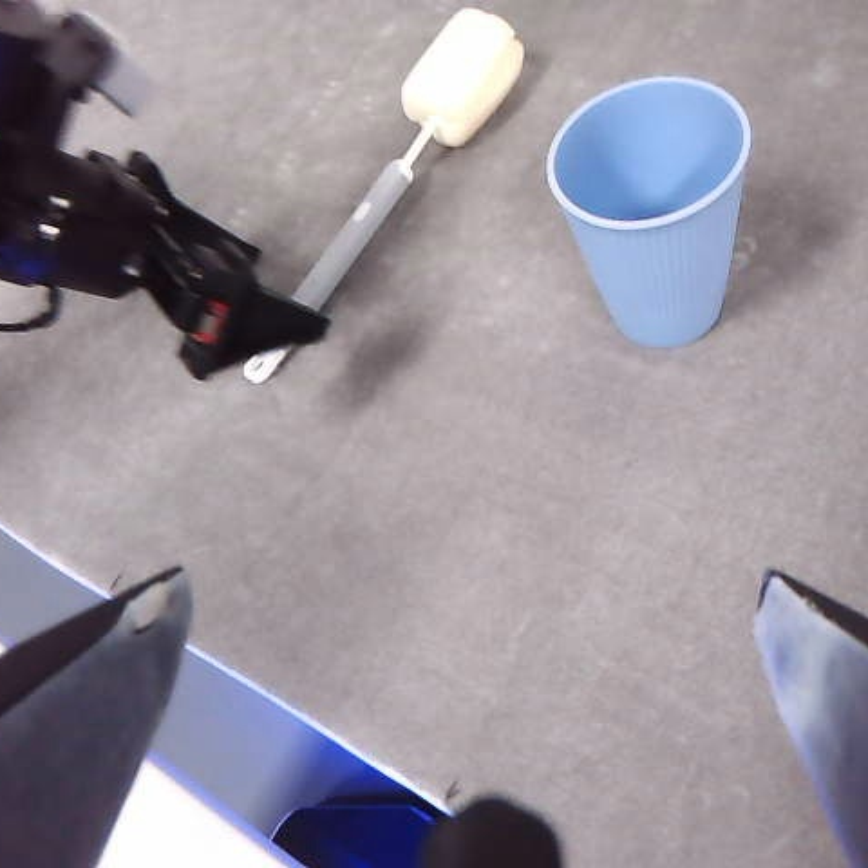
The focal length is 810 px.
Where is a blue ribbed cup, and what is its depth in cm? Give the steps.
Location: (648, 161)
Edge pixels: (619, 327), (661, 79)
Apparent size = √((661 - 619)² + (327 - 79)²) = 252 px
Real size ≈ 11.2 cm
Depth = focal length × real size / apparent size = 810 × 11.2 / 252 = 36.0 cm
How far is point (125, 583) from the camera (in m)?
0.437
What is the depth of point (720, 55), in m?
0.494
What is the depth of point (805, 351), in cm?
38.6
